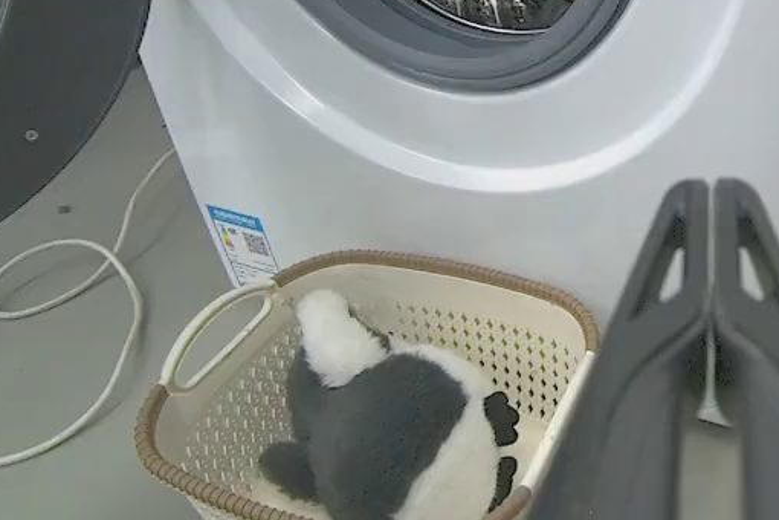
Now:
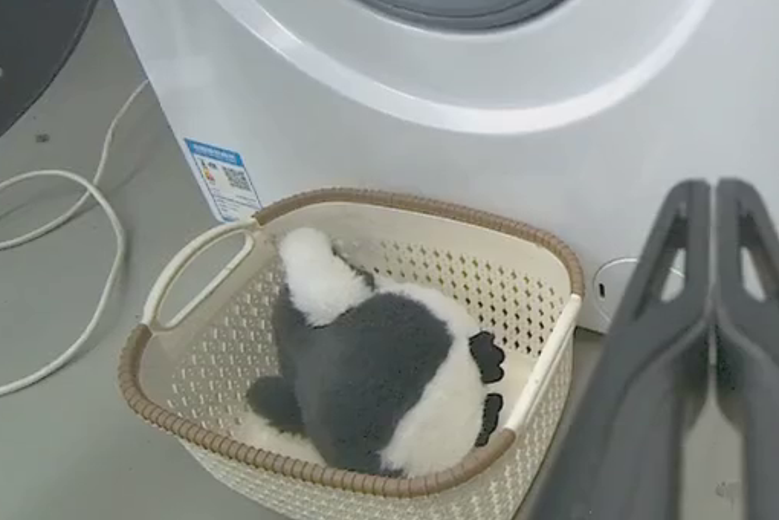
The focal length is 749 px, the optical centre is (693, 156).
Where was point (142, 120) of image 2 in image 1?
[164, 190]
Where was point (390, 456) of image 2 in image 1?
[403, 519]
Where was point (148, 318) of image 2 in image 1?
[166, 379]
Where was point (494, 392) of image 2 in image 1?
[507, 455]
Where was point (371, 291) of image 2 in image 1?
[387, 352]
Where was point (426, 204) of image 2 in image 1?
[442, 264]
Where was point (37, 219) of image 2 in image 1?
[57, 288]
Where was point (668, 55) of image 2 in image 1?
[680, 110]
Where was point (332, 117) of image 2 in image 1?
[352, 179]
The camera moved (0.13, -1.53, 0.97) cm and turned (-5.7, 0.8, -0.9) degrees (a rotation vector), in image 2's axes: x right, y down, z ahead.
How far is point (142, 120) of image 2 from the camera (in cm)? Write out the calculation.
Match in image 1: (164, 190)
Lens distortion: too large to triangulate
Depth ≈ 97.5 cm
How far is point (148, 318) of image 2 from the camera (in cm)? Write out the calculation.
Match in image 1: (166, 379)
Lens distortion: too large to triangulate
Depth ≈ 52.5 cm
